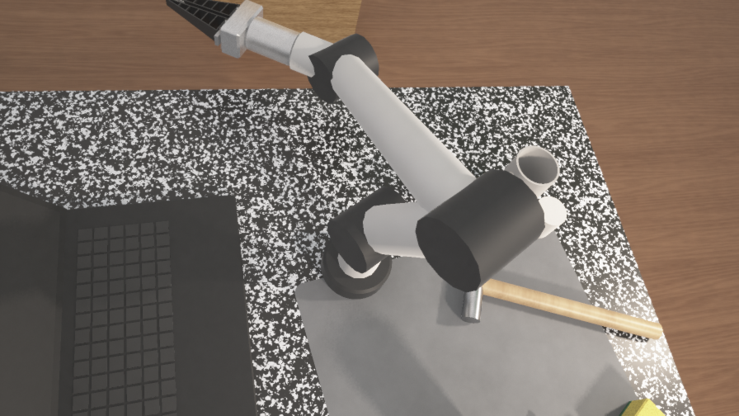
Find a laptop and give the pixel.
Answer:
[123, 309]

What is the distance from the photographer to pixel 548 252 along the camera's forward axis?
808mm

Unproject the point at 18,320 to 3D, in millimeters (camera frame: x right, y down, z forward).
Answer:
(-389, 125, 575)

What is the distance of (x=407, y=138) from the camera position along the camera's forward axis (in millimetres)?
521

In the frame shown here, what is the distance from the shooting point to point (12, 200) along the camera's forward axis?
2.016 ft

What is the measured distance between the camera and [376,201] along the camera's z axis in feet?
1.96

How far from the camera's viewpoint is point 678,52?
2.48 metres

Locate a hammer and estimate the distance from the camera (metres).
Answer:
(555, 307), 0.744 metres

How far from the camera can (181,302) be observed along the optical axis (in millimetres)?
662

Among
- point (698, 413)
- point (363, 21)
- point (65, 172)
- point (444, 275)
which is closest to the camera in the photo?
point (444, 275)

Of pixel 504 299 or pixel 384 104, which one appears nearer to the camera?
pixel 384 104

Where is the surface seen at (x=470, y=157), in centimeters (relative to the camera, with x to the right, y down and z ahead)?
(16.7, -8.4, 85.9)

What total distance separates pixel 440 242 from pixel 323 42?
1.403ft

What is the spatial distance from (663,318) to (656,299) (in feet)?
0.23

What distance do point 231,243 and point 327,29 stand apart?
1.51m

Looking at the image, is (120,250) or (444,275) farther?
(120,250)

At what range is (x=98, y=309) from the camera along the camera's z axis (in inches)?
25.18

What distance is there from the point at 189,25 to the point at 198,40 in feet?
0.27

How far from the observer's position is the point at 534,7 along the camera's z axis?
242.8 cm
